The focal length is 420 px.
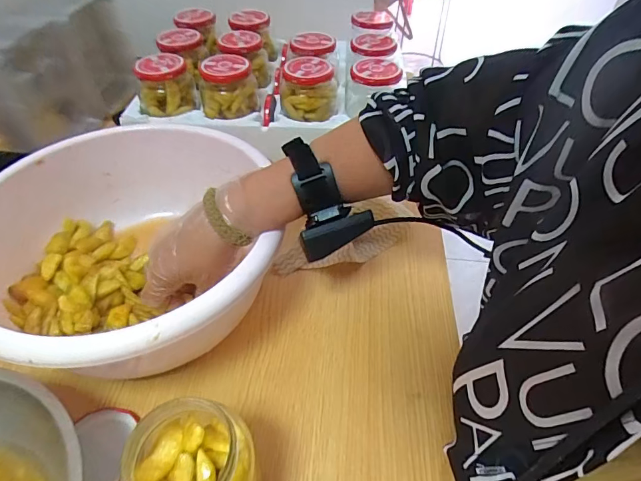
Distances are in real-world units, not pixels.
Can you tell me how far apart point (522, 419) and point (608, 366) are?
0.051 metres

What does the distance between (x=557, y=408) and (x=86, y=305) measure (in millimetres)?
397

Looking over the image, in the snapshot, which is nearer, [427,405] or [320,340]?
[427,405]

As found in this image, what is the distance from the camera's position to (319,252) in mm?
382

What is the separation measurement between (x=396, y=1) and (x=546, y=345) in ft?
8.136

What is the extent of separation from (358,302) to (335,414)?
0.126 metres

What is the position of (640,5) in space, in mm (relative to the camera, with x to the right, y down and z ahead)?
(177, -130, 232)

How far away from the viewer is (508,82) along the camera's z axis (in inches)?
11.42

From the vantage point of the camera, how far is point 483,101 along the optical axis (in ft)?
0.980

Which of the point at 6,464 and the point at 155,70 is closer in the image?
the point at 6,464

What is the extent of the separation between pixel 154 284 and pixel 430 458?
0.959 ft

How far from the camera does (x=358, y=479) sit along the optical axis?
0.345m

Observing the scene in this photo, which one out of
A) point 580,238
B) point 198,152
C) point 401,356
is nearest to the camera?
point 580,238

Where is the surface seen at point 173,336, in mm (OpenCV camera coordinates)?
(-108, 70, 305)

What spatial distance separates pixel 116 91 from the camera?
2.579 feet

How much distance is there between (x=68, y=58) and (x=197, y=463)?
0.606 m

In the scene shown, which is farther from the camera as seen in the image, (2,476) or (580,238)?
(2,476)

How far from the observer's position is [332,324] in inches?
17.64

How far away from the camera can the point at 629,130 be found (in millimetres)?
218

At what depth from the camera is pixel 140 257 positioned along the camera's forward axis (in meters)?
0.493

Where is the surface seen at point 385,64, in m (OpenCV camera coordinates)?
(0.091, -0.249, 0.590)

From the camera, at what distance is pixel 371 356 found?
425 millimetres

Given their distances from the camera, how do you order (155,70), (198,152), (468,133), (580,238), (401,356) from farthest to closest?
1. (155,70)
2. (198,152)
3. (401,356)
4. (468,133)
5. (580,238)
